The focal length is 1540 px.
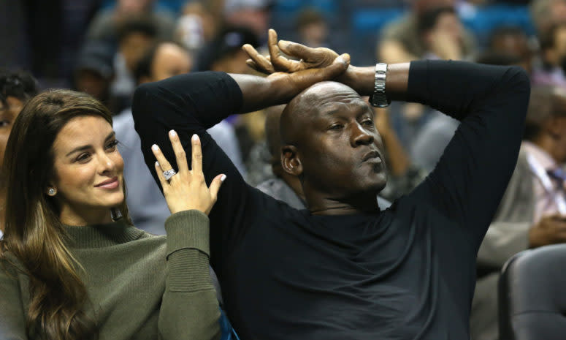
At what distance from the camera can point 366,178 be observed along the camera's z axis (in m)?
4.67

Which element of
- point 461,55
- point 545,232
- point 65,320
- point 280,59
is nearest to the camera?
point 65,320

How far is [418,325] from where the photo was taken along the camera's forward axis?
430 cm

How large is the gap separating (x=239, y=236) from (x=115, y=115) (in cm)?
514

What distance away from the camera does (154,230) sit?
7.51 m

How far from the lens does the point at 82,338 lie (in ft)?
13.7

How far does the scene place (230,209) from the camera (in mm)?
4664

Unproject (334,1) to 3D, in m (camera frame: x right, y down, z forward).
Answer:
(0.54, -1.80, 16.37)

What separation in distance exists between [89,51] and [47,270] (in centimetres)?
743

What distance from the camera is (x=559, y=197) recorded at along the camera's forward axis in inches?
283

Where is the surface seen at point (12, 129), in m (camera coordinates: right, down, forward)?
(-0.80, -0.12, 4.56)

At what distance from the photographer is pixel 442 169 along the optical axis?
16.3 ft

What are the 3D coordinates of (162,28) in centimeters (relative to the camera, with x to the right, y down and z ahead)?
(-99, -116, 1259)

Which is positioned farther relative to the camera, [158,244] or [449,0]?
[449,0]

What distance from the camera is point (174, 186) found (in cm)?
439

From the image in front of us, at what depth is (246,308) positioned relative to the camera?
451 cm

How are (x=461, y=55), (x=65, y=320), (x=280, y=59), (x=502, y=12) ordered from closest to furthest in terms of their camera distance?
(x=65, y=320) → (x=280, y=59) → (x=461, y=55) → (x=502, y=12)

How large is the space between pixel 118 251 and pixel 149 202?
122 inches

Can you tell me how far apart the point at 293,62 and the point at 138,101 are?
67 centimetres

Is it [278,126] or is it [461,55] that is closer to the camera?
[278,126]

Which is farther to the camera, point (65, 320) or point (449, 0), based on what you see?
point (449, 0)

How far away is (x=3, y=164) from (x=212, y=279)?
84 cm

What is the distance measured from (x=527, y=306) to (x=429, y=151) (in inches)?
159
